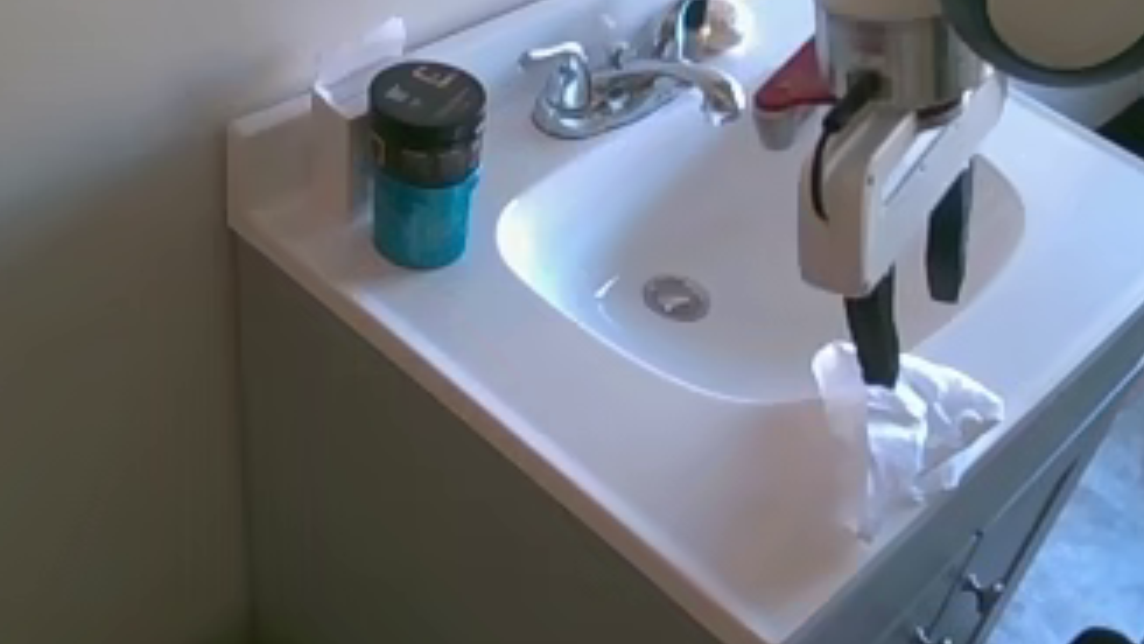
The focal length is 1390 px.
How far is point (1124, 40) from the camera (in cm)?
53.4
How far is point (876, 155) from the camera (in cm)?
66.3
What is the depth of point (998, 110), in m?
0.787
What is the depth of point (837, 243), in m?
0.672
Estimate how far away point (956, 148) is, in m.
0.747
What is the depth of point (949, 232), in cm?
80.5
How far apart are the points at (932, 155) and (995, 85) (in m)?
0.085
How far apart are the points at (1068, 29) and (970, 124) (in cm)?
22.4
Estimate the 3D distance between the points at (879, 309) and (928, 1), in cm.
16.9
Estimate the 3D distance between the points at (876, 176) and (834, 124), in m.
0.036
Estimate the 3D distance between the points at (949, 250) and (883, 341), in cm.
9.4
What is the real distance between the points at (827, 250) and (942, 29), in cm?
11.7
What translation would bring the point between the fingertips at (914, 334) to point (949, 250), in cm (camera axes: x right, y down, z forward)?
2.1, -4.9, 0.1
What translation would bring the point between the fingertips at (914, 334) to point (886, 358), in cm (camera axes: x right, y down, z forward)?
-2.7, 1.3, -4.7
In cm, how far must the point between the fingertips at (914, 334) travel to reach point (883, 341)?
6.5
